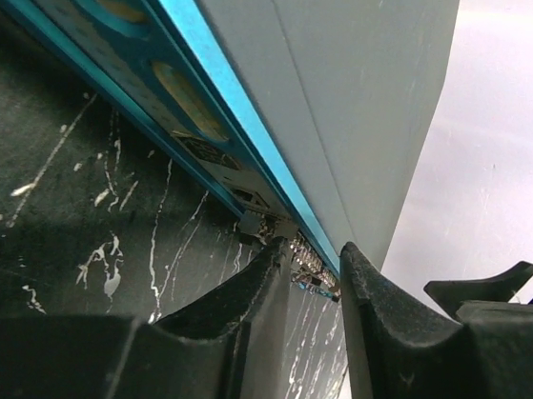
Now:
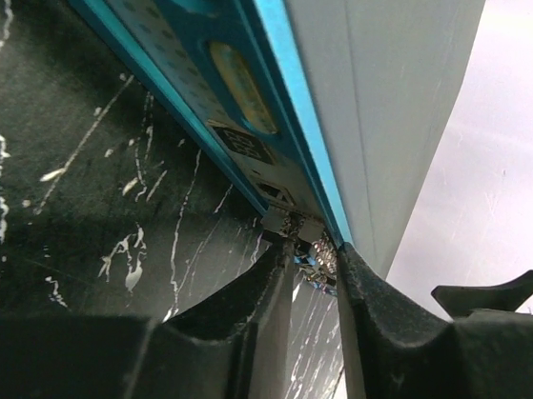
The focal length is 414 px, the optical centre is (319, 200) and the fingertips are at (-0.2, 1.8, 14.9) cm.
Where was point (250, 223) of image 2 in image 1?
[230, 228]
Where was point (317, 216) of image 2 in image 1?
[290, 218]
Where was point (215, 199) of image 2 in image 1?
[190, 206]
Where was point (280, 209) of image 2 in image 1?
[256, 212]
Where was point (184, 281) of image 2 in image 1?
[165, 286]
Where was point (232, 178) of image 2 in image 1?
[206, 185]
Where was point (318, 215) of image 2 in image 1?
[290, 217]
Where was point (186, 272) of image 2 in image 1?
[166, 278]
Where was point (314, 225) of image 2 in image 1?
[289, 226]
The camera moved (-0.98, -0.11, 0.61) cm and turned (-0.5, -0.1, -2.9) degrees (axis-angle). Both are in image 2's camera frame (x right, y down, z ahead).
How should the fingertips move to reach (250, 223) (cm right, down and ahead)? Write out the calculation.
Match in image 1: (230, 228)
Lens distortion: small
Corrected for the turn = (230, 228) rotated by (0.5, 0.1, 2.9) degrees = (230, 220)
Parallax in x = 230 - 250 = -20 px
Pixels from centre = 230 - 319 = -89 px
Depth = (focal length × move right - pixels from centre × move ahead) / parallax = (414 × (-0.98) - (-89) × 0.61) / (-20) = (-405.72 - (-54.29)) / (-20) = -351.43 / (-20) = 17.6 cm
Right of the camera = (x - centre x) × depth / focal length = (250 - 319) × 17.6 / 414 = -2.9 cm
Down from the camera = (y - centre y) × depth / focal length = (223 - 200) × 17.6 / 414 = 1.0 cm
From the fingertips = (right, down, depth) - fingertips = (-2.9, 1.0, 17.6) - (-0.2, 1.8, 14.9) = (-2.7, -0.8, 2.7) cm
Between the fingers? no
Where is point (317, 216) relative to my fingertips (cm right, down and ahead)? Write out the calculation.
Match in image 1: (290, 218)
Lens distortion: small
Corrected for the turn = (290, 218) rotated by (0.5, 0.1, 2.9) degrees = (290, 213)
Parallax in x = 290 - 317 = -27 px
Pixels from centre = 290 - 319 = -29 px
Depth = (focal length × move right - pixels from centre × move ahead) / parallax = (414 × (-0.98) - (-29) × 0.61) / (-27) = (-405.72 - (-17.69)) / (-27) = -388.03 / (-27) = 14.4 cm
Right of the camera = (x - centre x) × depth / focal length = (317 - 319) × 14.4 / 414 = -0.1 cm
Down from the camera = (y - centre y) × depth / focal length = (216 - 200) × 14.4 / 414 = 0.6 cm
From the fingertips = (right, down, depth) - fingertips = (-0.1, 0.6, 14.4) - (-0.2, 1.8, 14.9) = (0.1, -1.2, -0.5) cm
Between the fingers? maybe
